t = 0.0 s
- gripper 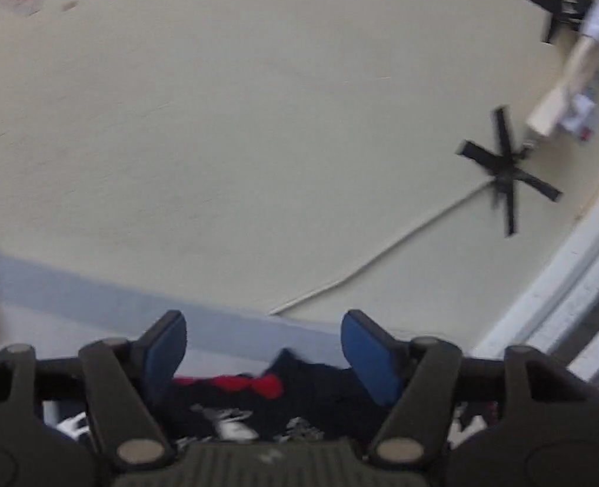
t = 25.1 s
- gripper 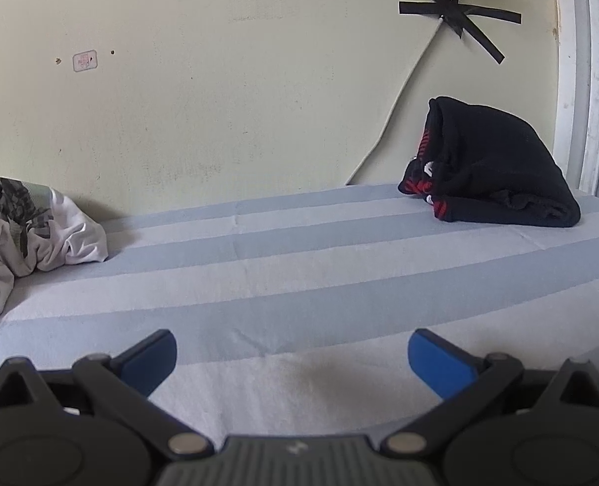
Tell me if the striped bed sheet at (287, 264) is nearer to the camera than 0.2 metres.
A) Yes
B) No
B)
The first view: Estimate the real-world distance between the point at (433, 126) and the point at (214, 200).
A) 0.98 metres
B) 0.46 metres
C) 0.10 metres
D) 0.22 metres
D)
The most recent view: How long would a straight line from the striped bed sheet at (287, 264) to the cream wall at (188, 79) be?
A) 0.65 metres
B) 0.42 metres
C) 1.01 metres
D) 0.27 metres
D)
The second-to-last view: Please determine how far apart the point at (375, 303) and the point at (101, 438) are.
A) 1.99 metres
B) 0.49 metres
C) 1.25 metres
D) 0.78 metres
B)
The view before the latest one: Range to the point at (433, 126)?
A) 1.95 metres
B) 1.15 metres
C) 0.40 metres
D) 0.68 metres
C)
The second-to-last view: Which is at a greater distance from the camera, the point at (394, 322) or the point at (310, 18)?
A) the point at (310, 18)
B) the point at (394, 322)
B)
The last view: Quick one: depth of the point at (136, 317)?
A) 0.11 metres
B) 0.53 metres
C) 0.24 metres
C)
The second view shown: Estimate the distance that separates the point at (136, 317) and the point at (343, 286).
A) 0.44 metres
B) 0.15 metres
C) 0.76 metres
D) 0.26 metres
B)
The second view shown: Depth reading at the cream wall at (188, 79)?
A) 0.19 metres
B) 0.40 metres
B)
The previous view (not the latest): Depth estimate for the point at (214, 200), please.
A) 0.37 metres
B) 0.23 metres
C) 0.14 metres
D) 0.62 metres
A)
